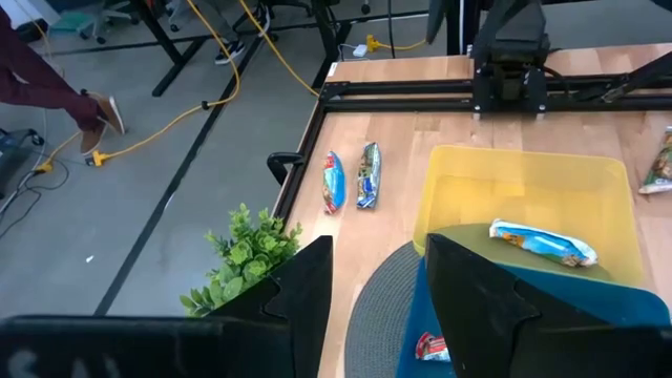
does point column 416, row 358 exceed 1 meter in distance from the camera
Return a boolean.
false
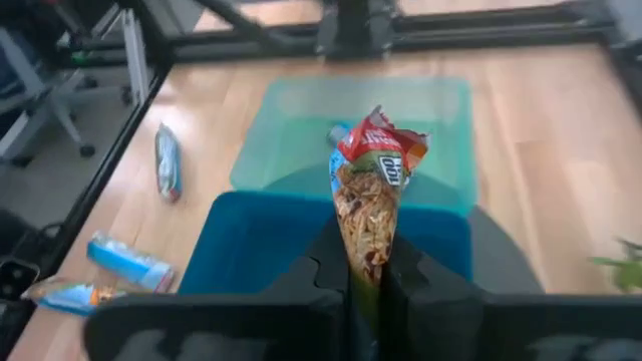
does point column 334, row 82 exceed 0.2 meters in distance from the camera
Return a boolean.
true
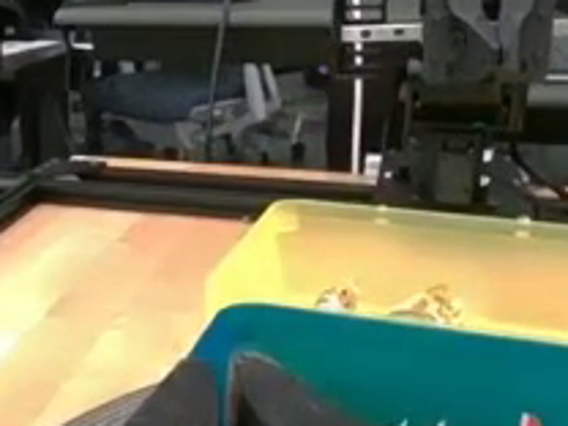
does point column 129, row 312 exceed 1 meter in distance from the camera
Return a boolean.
false
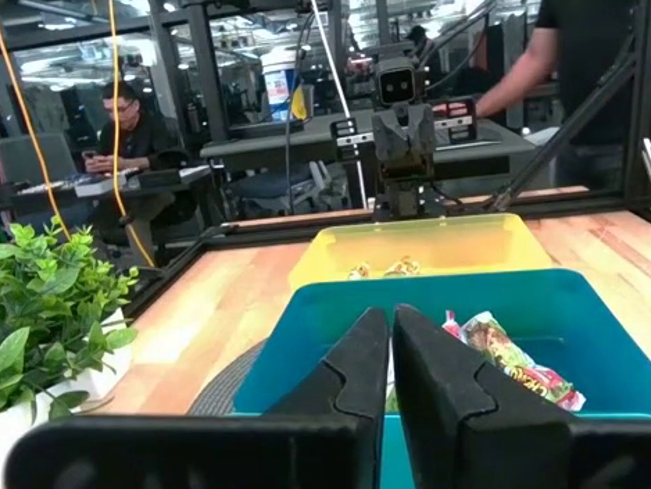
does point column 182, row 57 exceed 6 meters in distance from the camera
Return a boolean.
false
